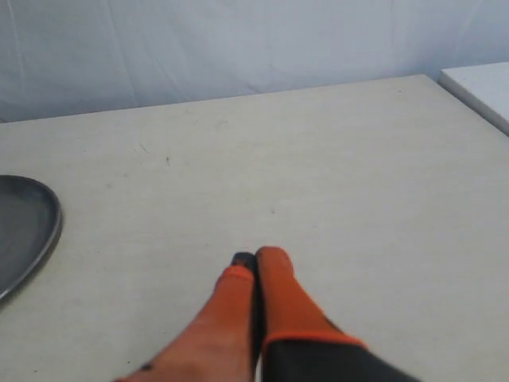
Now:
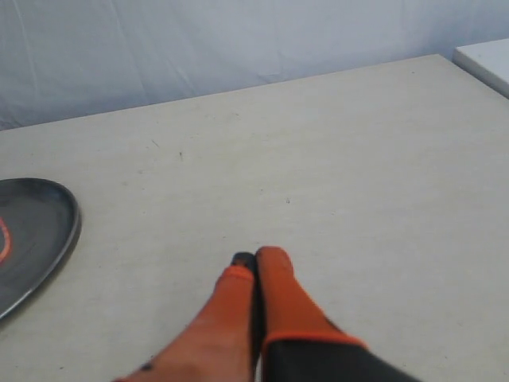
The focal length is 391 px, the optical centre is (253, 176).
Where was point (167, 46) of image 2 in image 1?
[159, 50]
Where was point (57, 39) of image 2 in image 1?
[48, 36]
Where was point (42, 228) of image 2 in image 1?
[22, 227]
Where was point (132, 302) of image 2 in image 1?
[112, 306]
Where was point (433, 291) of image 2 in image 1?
[412, 307]
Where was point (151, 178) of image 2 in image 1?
[137, 182]
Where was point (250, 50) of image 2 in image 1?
[242, 59]
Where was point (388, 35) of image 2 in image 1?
[377, 53]
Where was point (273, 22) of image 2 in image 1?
[266, 33]
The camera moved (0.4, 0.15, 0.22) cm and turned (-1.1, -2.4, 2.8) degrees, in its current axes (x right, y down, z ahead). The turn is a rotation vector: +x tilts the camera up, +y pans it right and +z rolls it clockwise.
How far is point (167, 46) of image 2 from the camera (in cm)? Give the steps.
Same point in image 1: (159, 50)
Lens distortion: small
With the camera's turn undone = (159, 50) rotated by (1.1, 2.4, -2.8) degrees = (169, 47)
Parallax in x = 169 - 167 = 2 px, too small to triangulate
Depth ≈ 64.0 cm
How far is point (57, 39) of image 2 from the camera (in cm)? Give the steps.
Same point in image 1: (48, 36)
Lens distortion: small
With the camera's turn undone = (48, 36) rotated by (1.1, 2.4, -2.8) degrees = (61, 40)
Parallax in x = 61 - 57 = 4 px, too small to triangulate
Depth ≈ 61.6 cm
